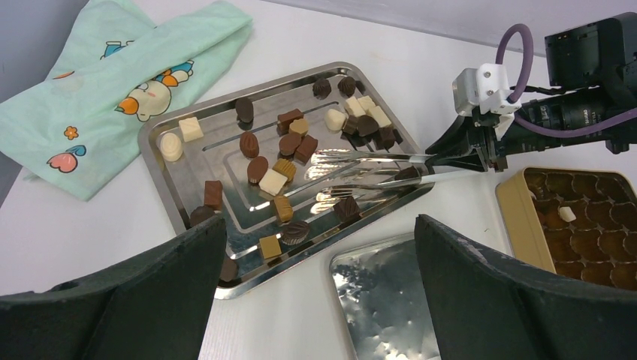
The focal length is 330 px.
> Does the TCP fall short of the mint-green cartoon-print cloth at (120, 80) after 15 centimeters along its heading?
yep
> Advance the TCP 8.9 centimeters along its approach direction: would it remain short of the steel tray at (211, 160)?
yep
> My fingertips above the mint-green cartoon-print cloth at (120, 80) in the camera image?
nope
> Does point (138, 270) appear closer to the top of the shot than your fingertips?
nope
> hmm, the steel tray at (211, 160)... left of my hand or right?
left
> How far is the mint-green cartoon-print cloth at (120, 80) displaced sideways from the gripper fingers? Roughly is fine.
25 centimeters left
